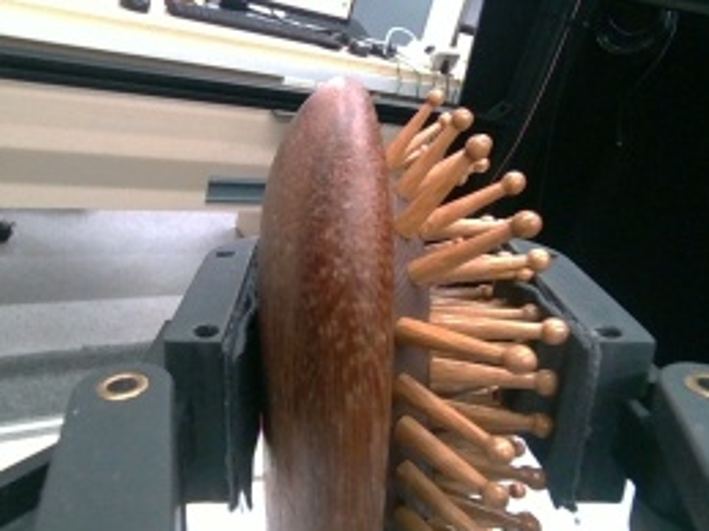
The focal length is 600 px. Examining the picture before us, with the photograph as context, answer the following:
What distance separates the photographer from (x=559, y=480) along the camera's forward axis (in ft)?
0.287

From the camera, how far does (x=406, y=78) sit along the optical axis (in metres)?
1.464

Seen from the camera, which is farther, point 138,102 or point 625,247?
point 625,247

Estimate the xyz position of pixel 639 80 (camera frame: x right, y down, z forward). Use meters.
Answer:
(0.605, -0.395, 1.288)

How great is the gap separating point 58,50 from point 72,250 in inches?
30.75

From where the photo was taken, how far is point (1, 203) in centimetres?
118.8

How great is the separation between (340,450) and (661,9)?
1380mm

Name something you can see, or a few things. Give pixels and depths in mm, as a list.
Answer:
- ball-tipped bristles (480, 335): 95 mm

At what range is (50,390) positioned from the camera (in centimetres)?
123.0

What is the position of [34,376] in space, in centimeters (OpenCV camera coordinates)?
(-69.1, 23.9, 124.4)

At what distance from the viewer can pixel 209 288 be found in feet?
0.304

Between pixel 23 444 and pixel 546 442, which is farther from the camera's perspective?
pixel 23 444

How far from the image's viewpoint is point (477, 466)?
0.089 m

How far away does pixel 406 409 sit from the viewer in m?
0.090

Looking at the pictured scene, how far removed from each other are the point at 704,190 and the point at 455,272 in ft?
4.235

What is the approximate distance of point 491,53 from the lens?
48.99 inches

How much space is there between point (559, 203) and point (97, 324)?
1.148 m

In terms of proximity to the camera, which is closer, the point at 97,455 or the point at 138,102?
the point at 97,455
